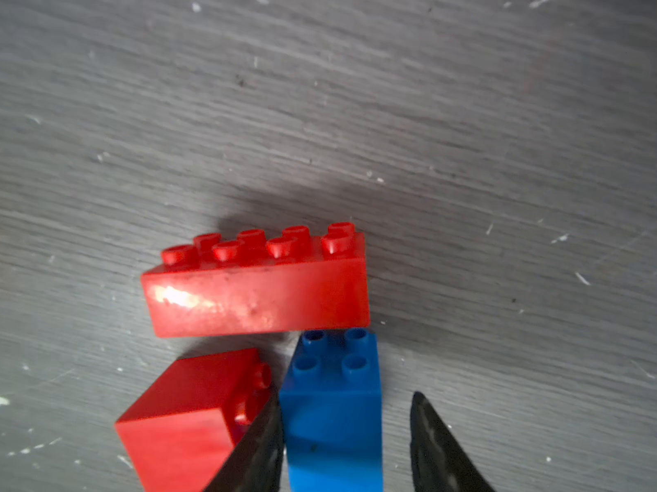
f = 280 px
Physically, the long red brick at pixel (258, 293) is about 6.4 cm in length.
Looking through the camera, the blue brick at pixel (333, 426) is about 7.8 cm away.
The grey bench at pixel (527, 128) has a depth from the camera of 9.2 cm.
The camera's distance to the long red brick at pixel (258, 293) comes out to 8.0 cm.
